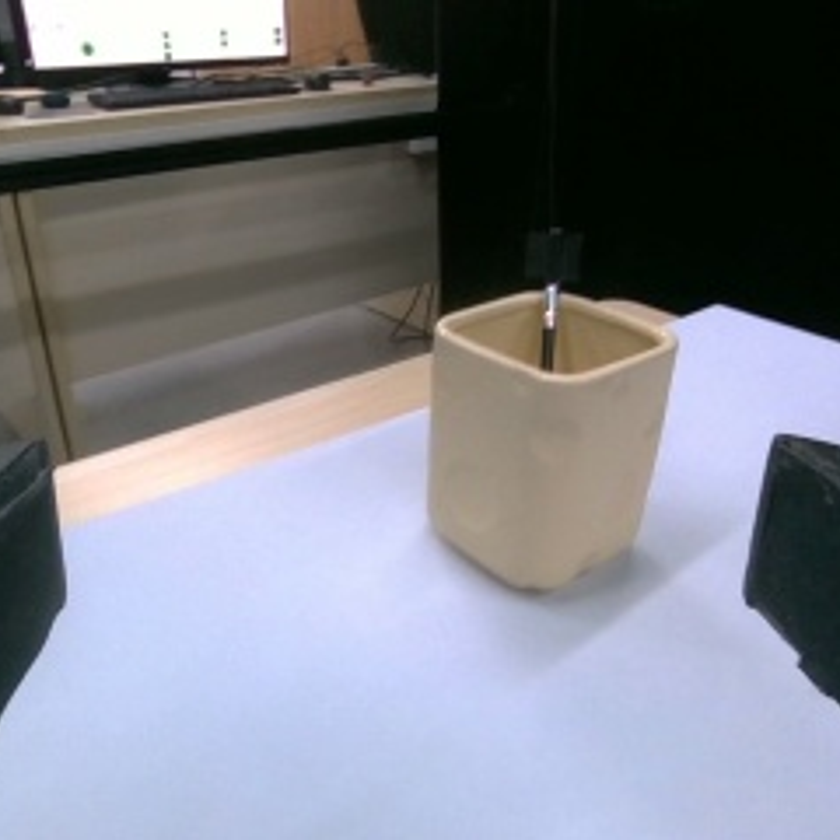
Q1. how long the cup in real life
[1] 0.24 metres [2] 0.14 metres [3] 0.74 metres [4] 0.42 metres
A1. 2

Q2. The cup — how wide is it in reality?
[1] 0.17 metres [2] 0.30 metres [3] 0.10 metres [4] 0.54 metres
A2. 3

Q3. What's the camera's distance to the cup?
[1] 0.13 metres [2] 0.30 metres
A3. 2

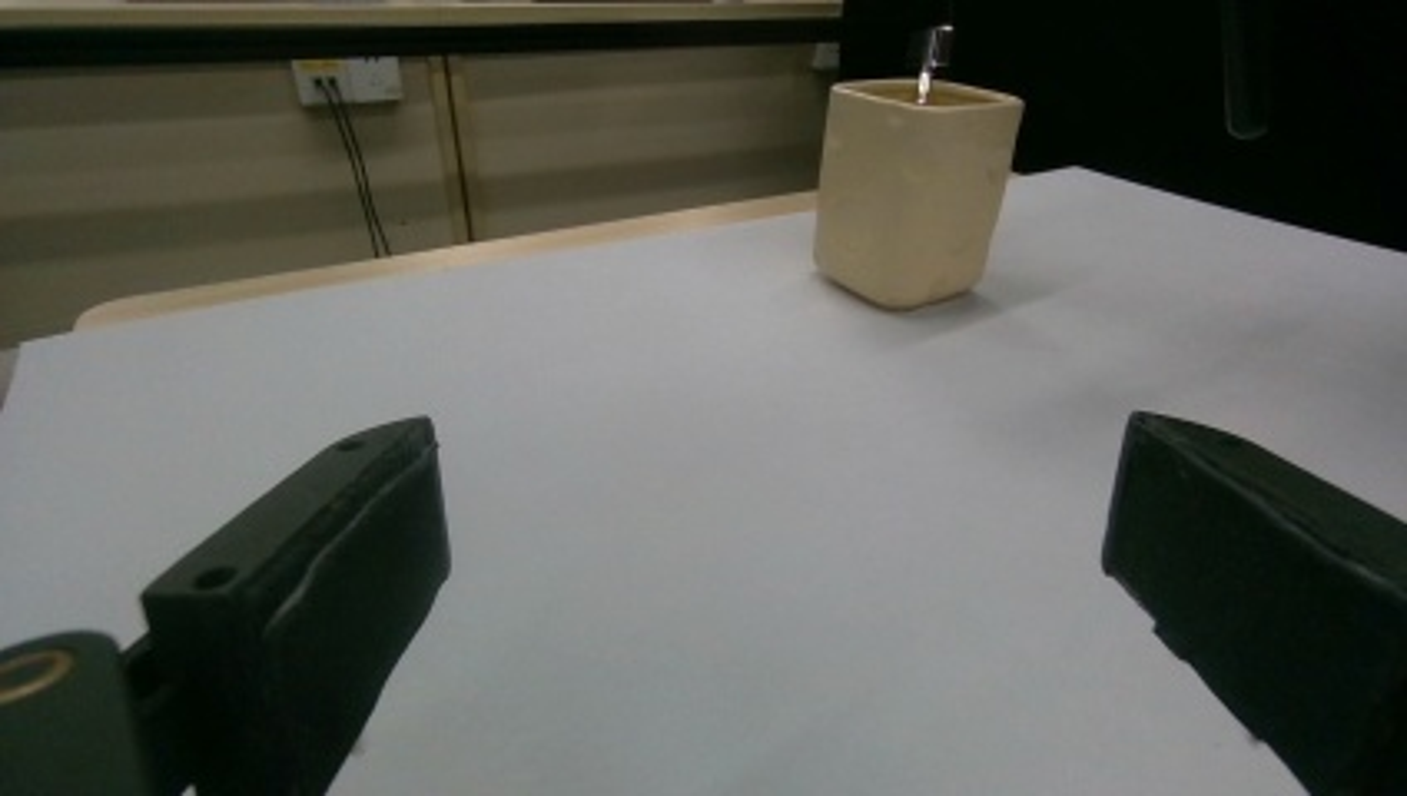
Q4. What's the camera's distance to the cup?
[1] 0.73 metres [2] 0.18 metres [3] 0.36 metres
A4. 3

